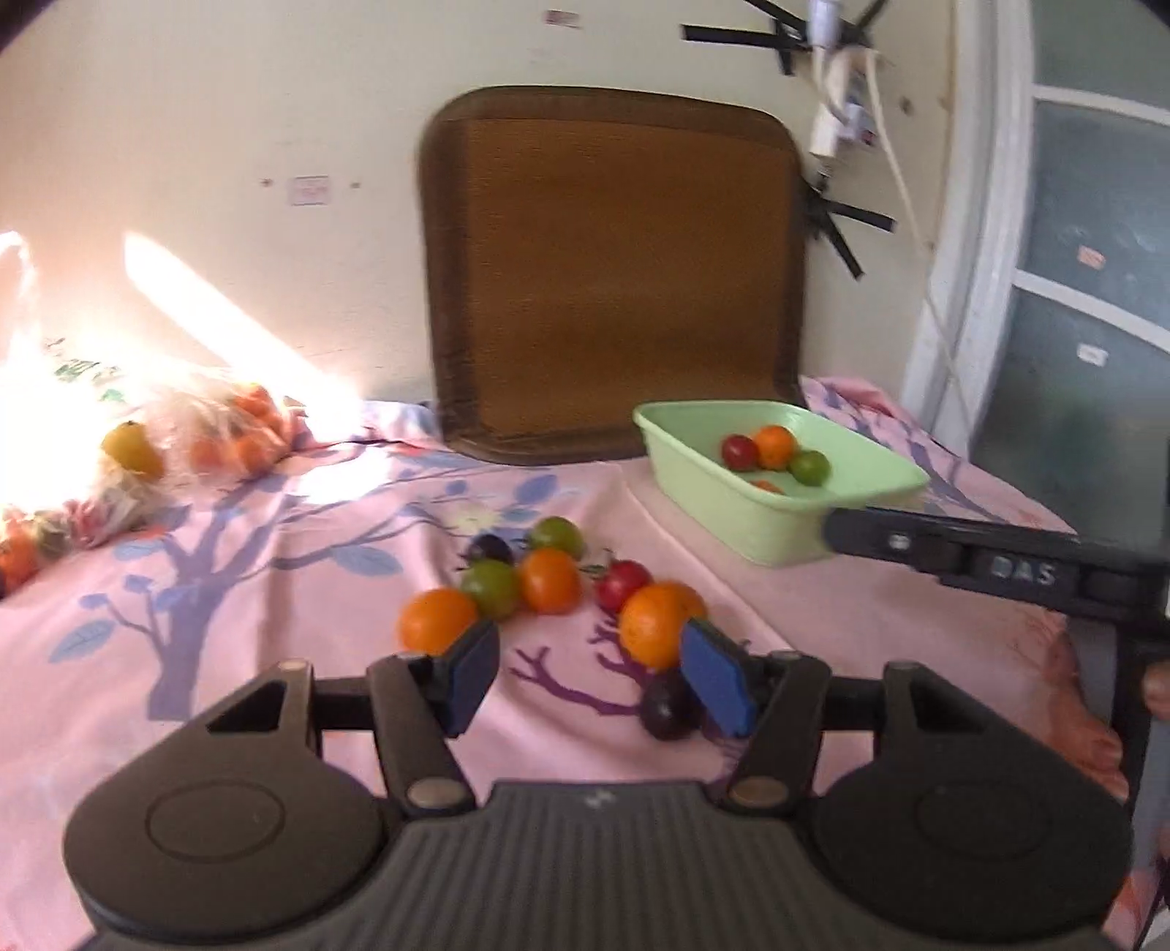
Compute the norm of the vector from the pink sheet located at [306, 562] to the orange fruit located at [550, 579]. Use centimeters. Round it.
14 cm
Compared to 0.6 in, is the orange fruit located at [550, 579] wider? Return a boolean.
True
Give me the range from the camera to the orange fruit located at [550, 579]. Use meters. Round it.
0.25 m
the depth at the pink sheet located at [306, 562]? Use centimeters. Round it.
27 cm
